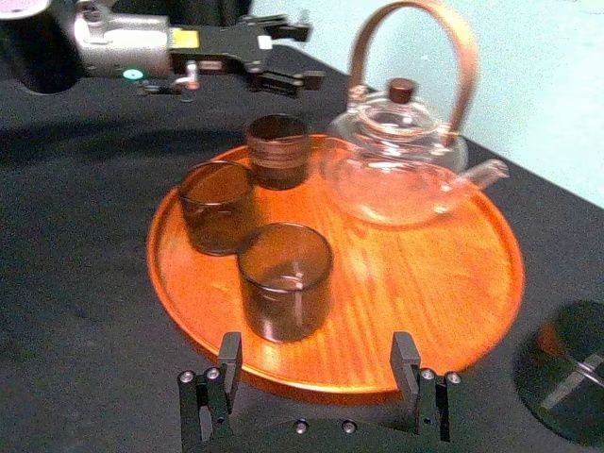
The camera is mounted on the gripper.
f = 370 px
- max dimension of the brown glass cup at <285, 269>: 8 centimetres.
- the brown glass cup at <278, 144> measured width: 6 centimetres.
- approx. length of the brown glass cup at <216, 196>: 9 centimetres.
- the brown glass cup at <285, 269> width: 6 centimetres.
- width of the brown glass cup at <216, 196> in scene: 6 centimetres.
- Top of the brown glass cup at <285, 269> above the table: 6 centimetres.
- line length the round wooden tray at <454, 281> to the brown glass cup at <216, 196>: 23 centimetres.
